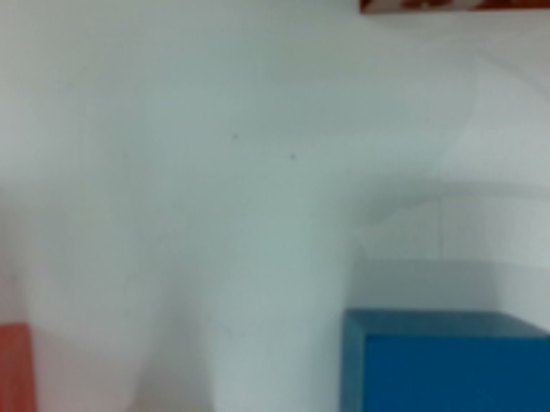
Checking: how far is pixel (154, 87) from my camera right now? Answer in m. Looks like 0.152 metres.
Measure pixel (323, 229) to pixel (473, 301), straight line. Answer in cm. Around 3.0 centimetres, point to point.
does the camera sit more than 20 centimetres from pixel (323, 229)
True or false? false
